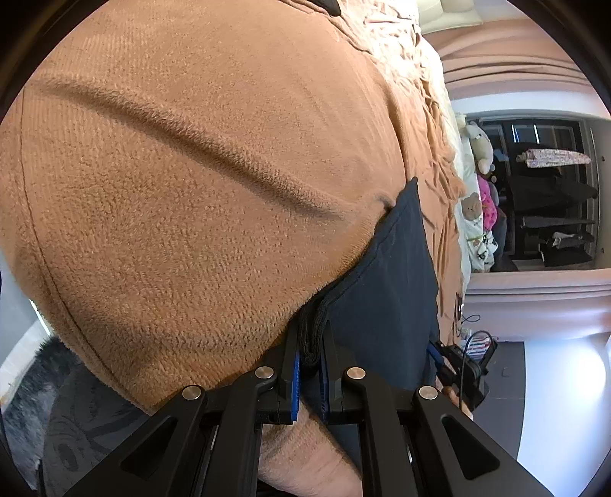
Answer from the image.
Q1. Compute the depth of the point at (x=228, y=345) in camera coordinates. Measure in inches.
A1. 3.3 inches

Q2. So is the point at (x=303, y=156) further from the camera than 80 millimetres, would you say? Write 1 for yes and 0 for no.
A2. 1

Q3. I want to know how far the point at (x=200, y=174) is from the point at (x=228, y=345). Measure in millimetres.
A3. 66 millimetres

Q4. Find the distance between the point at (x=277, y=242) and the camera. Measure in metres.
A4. 0.107 metres

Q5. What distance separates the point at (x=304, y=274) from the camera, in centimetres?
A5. 12.0 centimetres

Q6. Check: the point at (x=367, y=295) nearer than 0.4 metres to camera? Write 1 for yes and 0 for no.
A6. 1

